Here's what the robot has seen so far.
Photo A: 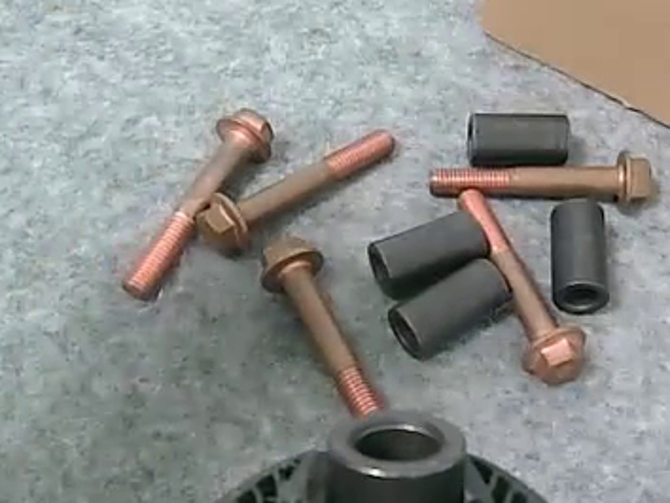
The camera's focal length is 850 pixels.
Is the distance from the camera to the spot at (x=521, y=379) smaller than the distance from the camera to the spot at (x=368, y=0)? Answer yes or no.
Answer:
Yes
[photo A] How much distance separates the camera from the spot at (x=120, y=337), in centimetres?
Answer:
26.9
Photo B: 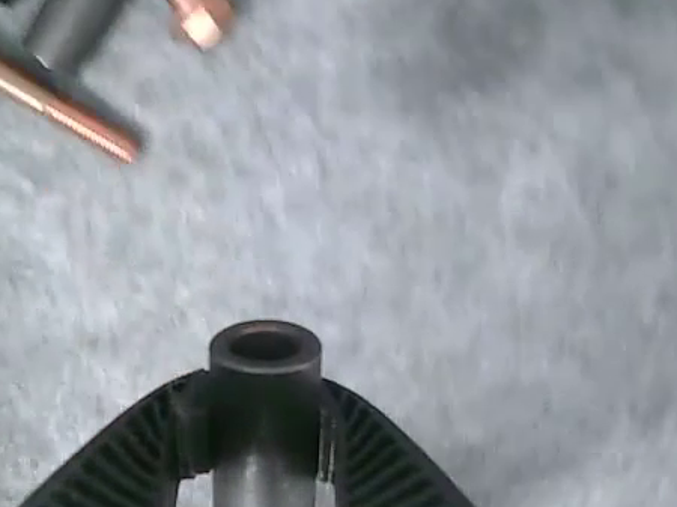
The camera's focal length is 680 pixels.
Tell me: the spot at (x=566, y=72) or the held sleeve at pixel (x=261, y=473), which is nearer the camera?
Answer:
held sleeve at pixel (x=261, y=473)
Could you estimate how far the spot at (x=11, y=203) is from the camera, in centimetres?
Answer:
21.2
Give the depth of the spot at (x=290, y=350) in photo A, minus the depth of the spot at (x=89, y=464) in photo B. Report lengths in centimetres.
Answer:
16.7
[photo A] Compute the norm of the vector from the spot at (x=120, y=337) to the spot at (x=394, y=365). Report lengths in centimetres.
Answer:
8.4
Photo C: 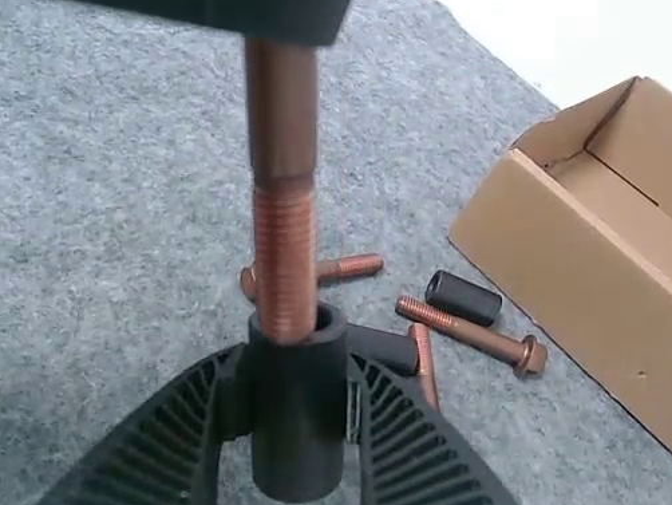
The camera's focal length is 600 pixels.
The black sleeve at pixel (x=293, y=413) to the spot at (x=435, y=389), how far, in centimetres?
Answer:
16.1
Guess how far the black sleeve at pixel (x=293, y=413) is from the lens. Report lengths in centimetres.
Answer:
11.5
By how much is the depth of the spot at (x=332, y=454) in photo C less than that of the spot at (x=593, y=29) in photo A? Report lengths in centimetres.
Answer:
17.4
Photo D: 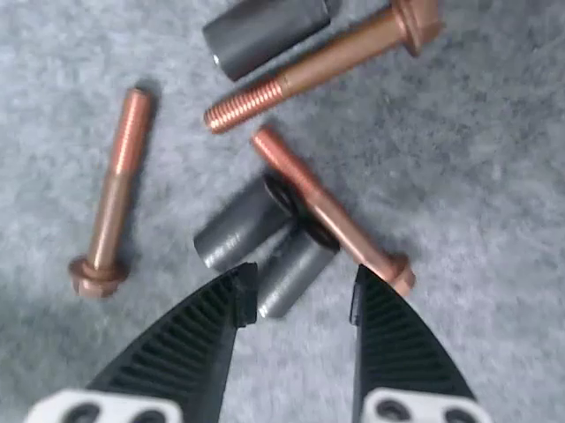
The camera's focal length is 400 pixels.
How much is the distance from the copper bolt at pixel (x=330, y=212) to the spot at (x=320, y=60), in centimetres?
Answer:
4.8
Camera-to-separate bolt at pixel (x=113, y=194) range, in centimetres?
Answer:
13.6
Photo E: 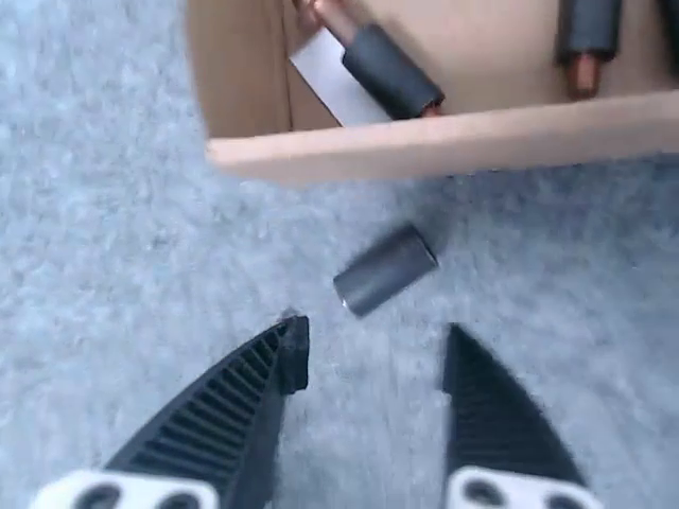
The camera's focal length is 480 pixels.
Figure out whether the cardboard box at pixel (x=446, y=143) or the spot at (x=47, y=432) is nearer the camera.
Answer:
cardboard box at pixel (x=446, y=143)
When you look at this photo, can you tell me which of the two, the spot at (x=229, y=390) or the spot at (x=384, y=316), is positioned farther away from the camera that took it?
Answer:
spot at (x=384, y=316)
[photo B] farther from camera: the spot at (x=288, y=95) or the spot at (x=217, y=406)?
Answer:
spot at (x=288, y=95)
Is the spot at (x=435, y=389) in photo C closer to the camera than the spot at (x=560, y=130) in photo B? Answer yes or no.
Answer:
No
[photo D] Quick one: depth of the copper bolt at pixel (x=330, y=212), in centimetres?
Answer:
13.3
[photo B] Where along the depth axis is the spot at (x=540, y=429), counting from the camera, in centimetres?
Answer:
24.8
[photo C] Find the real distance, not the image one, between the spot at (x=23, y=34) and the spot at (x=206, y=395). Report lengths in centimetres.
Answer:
30.0
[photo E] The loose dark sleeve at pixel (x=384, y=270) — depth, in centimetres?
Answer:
16.1
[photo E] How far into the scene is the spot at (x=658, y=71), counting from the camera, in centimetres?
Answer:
15.4
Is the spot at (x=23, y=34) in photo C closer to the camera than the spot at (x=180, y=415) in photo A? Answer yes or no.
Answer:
No
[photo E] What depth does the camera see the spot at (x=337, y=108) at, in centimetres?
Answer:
17.6
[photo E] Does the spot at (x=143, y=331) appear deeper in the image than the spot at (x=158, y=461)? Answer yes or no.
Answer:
Yes
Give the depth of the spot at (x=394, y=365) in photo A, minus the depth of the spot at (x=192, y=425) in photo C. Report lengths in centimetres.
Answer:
15.8
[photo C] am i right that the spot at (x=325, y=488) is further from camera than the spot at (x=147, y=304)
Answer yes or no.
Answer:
No
